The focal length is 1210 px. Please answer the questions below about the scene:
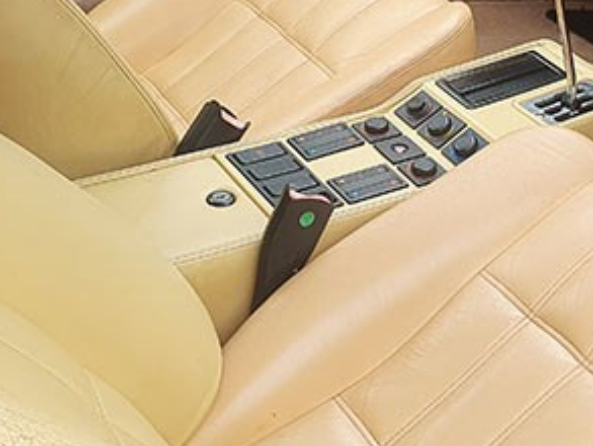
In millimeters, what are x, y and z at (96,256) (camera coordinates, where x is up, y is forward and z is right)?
(-26, 1001, -159)

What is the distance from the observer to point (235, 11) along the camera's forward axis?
1.78 meters

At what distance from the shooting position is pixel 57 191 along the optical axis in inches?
39.6

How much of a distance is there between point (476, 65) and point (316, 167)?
1.03 ft

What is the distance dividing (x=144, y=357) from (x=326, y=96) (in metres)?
0.61

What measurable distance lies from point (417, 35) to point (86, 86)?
0.55 metres

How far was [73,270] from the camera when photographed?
3.19 ft

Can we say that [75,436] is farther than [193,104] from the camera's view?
No

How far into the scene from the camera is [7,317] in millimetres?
887

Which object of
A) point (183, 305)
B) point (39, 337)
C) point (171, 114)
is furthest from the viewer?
point (171, 114)

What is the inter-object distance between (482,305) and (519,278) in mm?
46

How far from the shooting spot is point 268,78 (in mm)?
1661

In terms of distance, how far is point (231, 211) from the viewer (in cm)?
128

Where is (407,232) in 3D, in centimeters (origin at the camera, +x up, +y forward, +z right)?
(-1, 125, 12)

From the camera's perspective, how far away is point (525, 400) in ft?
3.65

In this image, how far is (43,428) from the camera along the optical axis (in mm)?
564

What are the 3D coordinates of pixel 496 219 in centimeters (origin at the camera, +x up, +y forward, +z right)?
(0, 125, 21)

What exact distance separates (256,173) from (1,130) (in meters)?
0.29

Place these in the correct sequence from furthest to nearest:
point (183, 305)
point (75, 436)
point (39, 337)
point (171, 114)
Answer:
point (171, 114) > point (183, 305) > point (39, 337) > point (75, 436)

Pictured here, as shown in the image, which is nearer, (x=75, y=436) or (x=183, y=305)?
(x=75, y=436)

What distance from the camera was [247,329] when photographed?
3.98 ft

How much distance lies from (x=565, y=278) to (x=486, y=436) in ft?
0.60

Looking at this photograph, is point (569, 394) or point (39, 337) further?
point (569, 394)
